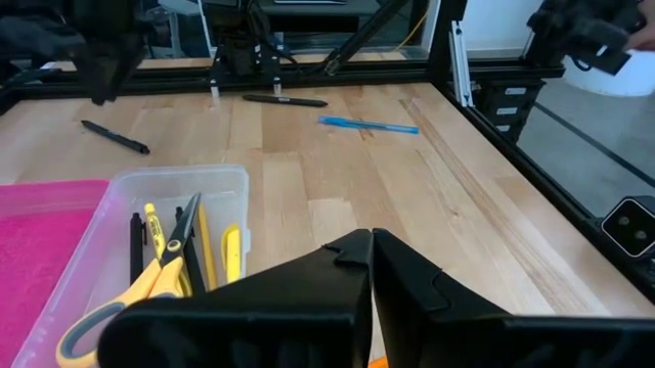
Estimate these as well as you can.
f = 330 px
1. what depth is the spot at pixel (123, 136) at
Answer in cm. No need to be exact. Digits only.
46
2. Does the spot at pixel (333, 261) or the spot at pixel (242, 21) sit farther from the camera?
spot at pixel (242, 21)
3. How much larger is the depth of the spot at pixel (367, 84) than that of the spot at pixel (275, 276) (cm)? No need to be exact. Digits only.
56
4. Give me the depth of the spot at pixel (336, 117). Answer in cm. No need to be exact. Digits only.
52
